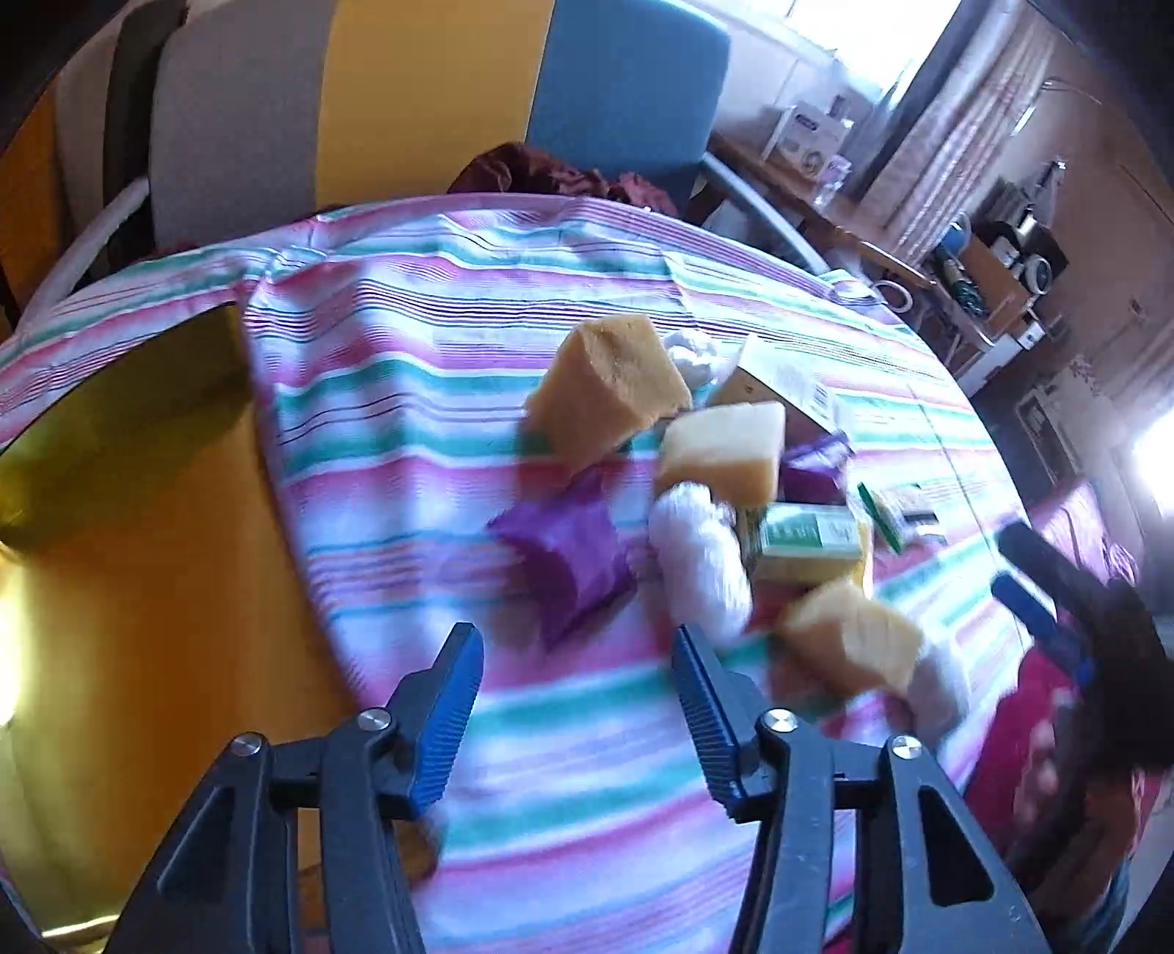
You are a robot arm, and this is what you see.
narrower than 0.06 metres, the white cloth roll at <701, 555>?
Yes.
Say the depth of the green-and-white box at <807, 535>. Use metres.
Approximately 0.214 metres.
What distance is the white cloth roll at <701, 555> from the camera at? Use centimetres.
Approximately 19.7 centimetres.
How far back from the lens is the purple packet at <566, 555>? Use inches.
Approximately 7.0 inches.
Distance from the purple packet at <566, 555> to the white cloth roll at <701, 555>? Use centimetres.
Approximately 6.3 centimetres.
